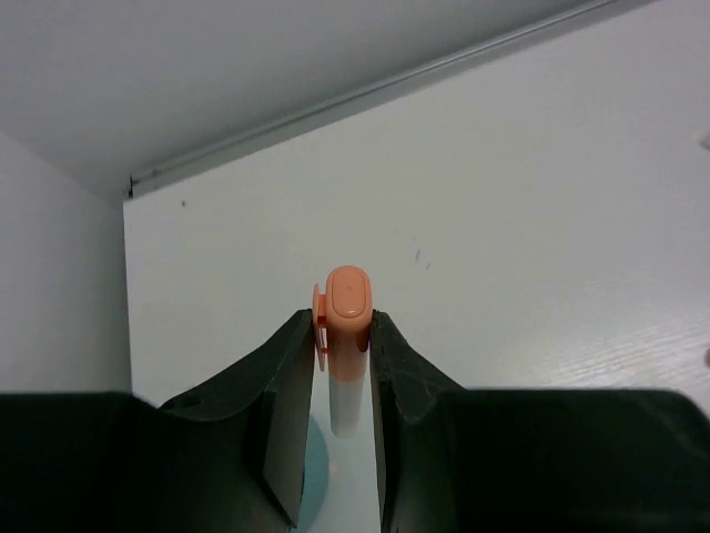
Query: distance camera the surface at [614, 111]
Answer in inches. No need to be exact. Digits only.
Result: 19
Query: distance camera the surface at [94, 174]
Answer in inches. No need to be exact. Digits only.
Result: 25
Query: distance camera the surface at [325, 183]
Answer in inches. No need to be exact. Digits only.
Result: 21
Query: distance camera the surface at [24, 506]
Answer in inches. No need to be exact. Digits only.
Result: 1
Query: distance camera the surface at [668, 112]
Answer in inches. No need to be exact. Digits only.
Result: 18
